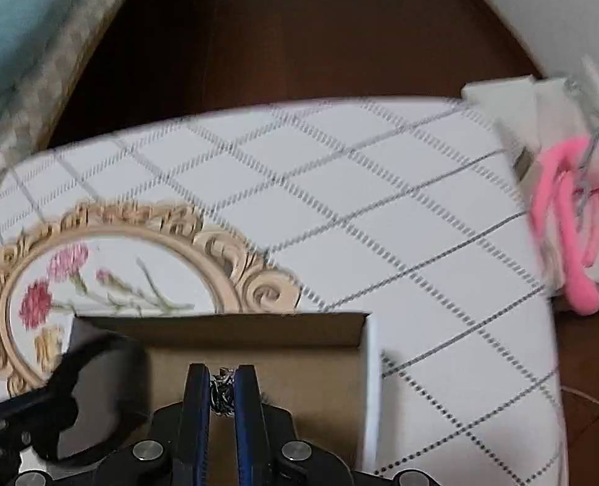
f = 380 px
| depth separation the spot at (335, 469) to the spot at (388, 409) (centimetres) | 15 |
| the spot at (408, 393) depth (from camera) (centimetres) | 22 |
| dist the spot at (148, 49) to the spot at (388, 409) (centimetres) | 140 |
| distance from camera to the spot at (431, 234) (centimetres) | 27 |
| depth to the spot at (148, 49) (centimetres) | 119 |
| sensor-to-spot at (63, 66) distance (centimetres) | 53 |
